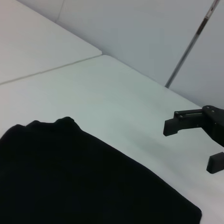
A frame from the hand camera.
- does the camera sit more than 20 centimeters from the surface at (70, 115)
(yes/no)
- yes
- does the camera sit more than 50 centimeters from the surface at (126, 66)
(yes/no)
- yes
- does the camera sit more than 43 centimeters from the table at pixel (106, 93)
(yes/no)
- yes
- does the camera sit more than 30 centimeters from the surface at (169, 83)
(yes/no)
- yes
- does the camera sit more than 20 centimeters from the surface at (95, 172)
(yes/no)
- yes
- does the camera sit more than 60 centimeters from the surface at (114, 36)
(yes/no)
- yes
